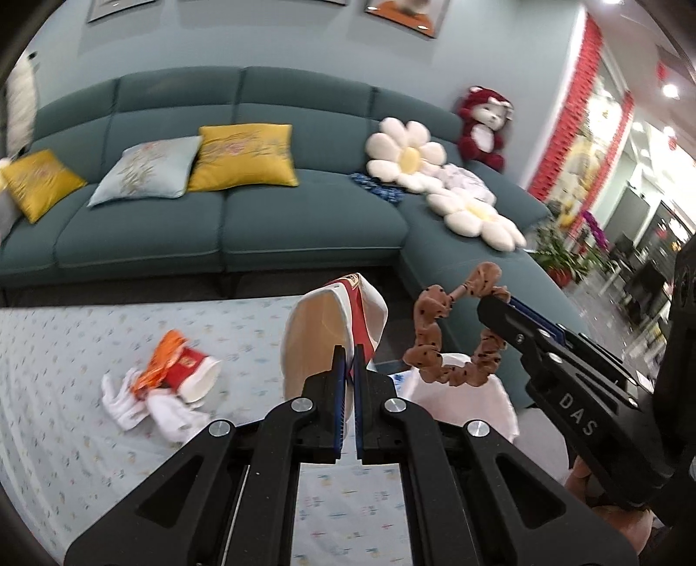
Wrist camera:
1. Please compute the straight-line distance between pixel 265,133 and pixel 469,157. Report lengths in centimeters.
132.1 cm
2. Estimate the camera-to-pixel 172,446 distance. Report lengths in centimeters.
26.9 cm
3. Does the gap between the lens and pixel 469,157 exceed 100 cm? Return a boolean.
true
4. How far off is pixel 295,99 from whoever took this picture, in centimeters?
111.0 cm
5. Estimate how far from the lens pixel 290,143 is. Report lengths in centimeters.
114.9 cm
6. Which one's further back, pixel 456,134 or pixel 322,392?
pixel 456,134
